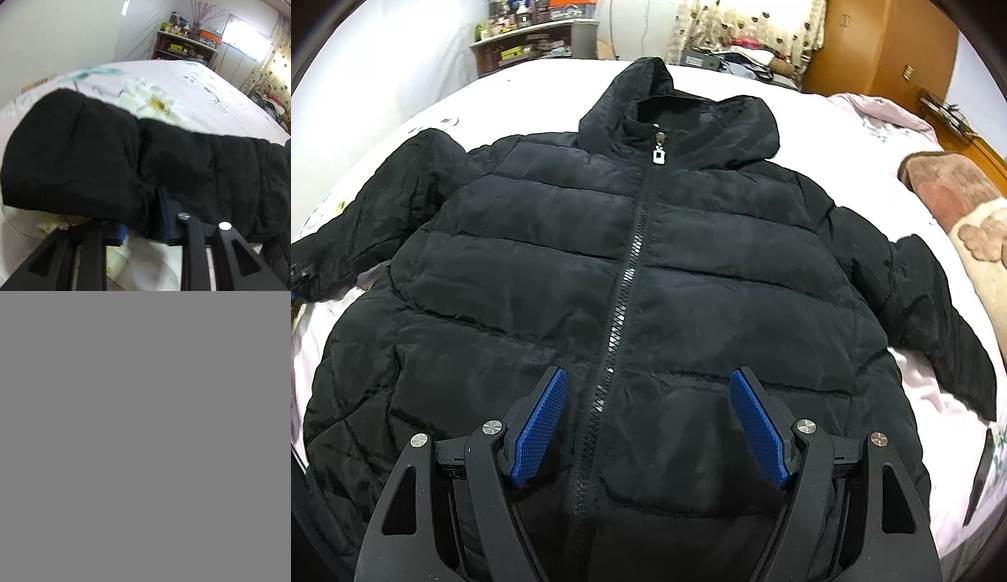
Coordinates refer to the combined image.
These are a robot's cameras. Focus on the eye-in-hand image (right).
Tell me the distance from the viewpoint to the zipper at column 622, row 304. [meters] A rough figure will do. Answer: 0.16
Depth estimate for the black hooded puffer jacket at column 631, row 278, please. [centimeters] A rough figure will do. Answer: 18
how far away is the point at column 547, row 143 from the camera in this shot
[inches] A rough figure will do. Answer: 10
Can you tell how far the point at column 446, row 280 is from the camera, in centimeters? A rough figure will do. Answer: 15
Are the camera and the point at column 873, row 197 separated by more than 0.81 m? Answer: no
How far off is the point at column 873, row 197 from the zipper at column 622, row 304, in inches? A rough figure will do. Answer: 20
